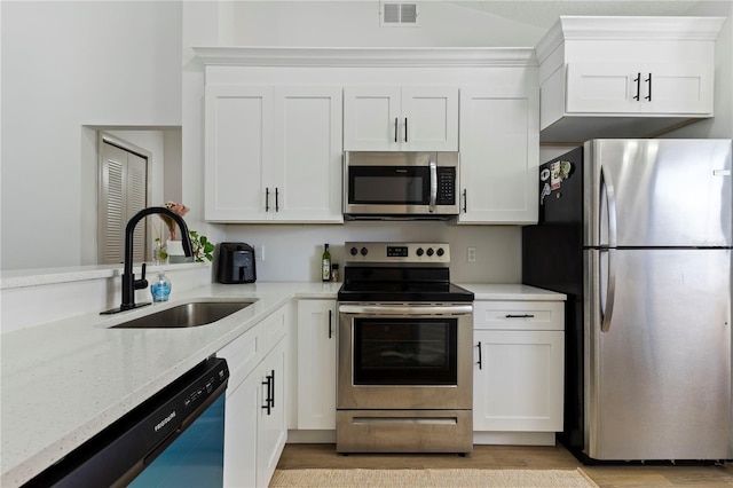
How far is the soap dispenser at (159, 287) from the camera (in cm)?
175.0
